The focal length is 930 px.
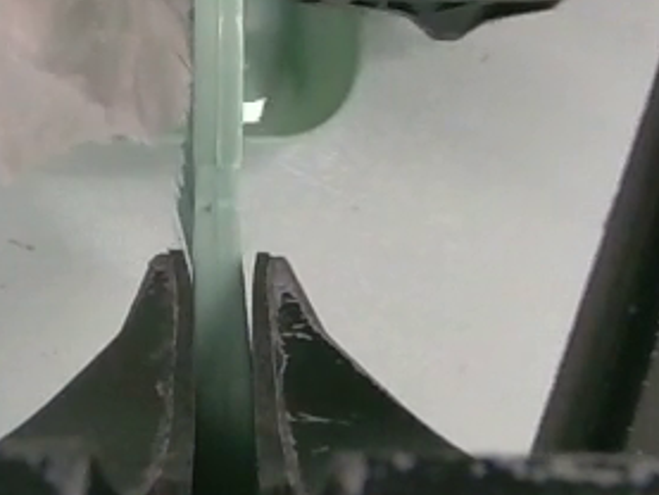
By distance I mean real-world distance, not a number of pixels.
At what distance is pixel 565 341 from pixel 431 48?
0.479ft

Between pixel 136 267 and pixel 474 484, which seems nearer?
pixel 474 484

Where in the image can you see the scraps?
(70,32)

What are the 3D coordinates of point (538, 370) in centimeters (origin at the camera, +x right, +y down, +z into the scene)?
(9.3, 5.4, 43.3)

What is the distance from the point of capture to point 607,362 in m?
0.448

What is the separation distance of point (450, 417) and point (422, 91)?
144mm

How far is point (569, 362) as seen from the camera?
0.440 m

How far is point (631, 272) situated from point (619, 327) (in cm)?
2.7

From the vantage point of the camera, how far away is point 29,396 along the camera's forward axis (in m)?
0.355

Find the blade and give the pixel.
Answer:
(217, 55)

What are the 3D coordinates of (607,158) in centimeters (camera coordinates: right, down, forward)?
(13.2, -4.3, 45.4)

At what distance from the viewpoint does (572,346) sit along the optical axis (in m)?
0.441

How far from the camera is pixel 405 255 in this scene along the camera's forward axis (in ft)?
1.358

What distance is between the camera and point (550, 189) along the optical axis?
44.1cm

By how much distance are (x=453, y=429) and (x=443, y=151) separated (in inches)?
4.79

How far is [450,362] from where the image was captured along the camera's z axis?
1.371 ft

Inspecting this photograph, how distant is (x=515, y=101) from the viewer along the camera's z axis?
43.8 cm
